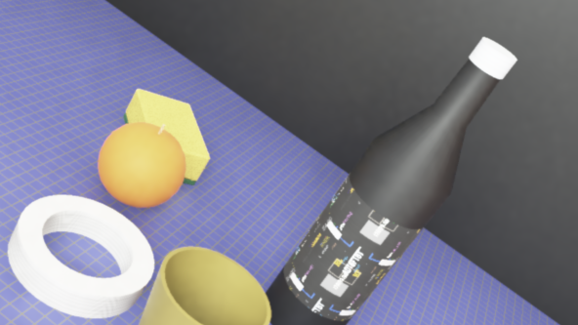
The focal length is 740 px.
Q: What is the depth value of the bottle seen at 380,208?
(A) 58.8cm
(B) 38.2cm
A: (A)
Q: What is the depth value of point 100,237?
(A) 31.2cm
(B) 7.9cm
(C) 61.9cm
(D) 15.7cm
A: (C)
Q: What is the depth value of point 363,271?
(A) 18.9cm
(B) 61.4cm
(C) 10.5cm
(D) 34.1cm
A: (B)
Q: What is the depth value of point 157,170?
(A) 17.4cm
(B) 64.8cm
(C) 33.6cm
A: (B)
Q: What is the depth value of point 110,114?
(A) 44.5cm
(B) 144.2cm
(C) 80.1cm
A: (C)
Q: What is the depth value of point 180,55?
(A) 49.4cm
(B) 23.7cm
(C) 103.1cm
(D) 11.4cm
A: (C)
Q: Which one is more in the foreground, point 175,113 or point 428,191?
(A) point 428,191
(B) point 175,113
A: (A)
